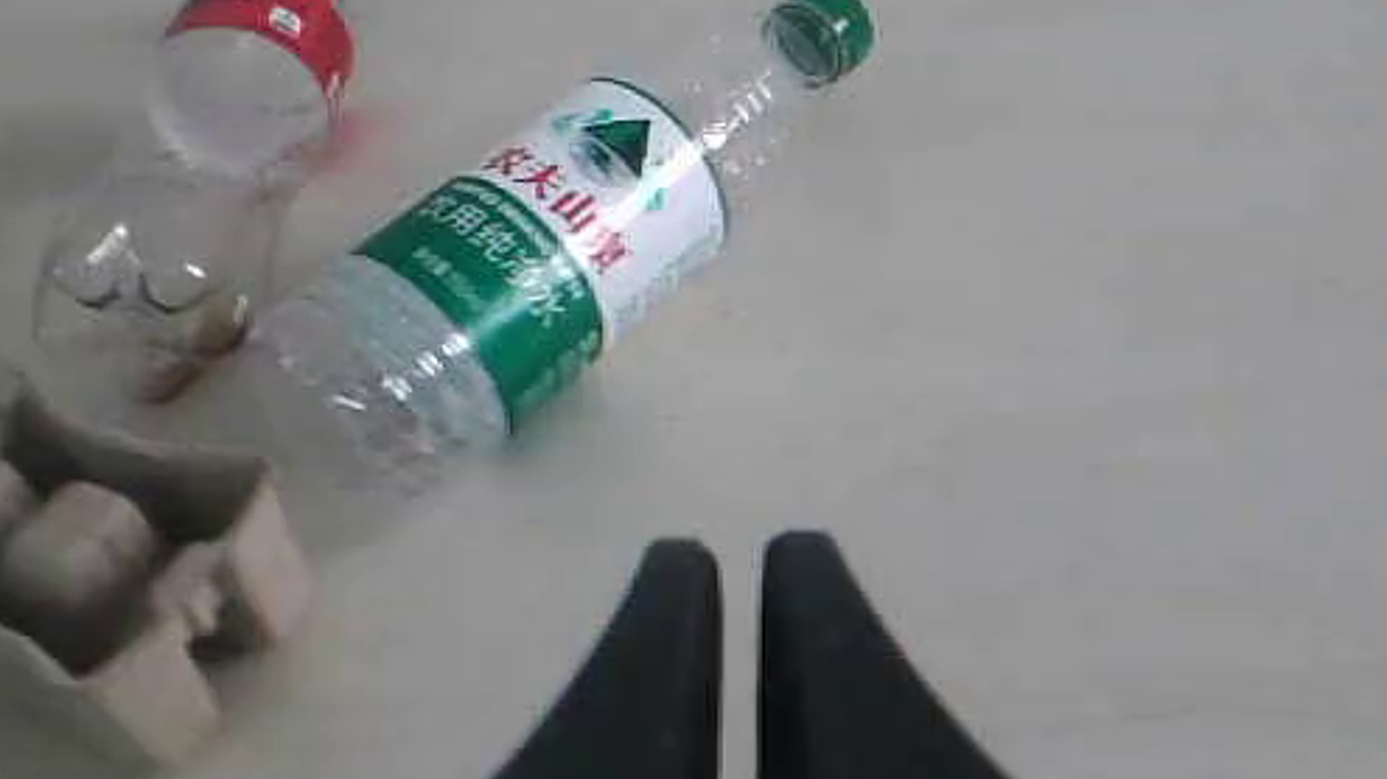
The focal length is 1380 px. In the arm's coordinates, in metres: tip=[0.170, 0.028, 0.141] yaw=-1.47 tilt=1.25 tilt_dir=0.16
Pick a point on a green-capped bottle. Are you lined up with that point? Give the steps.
Green-capped bottle: at (539, 253)
Going straight down, the gripper lands: below the picture
Offset right in the picture ≈ -0.068 m
Offset up in the picture ≈ 0.204 m
Picture right, in the arm's axes = (cos(yaw), sin(yaw)) = (cos(-1.47), sin(-1.47)) = (0.101, -0.995)
Picture up, in the arm's axes = (-sin(yaw), cos(yaw)) = (0.995, 0.101)
Move = offset right × picture right + offset up × picture up = -0.068 × (0.101, -0.995) + 0.204 × (0.995, 0.101) = (0.196, 0.088) m
Target = tip + move = (0.170, 0.028) + (0.196, 0.088) = (0.366, 0.116) m
Length of the move = √(0.196² + 0.088²) = 0.215 m
Lined up (within 0.02 m)? 0.215 ≥ 0.02, so no
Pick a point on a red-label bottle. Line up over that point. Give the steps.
Red-label bottle: at (203, 180)
Going straight down, the gripper lands: below the picture
Offset right in the picture ≈ -0.197 m
Offset up in the picture ≈ 0.298 m
Picture right, in the arm's axes = (cos(yaw), sin(yaw)) = (cos(-1.47), sin(-1.47)) = (0.101, -0.995)
Picture up, in the arm's axes = (-sin(yaw), cos(yaw)) = (0.995, 0.101)
Move = offset right × picture right + offset up × picture up = -0.197 × (0.101, -0.995) + 0.298 × (0.995, 0.101) = (0.277, 0.226) m
Target = tip + move = (0.170, 0.028) + (0.277, 0.226) = (0.447, 0.254) m
Length of the move = √(0.277² + 0.226²) = 0.357 m
Lined up to begin with (within 0.02 m)? 0.357 ≥ 0.02, so no
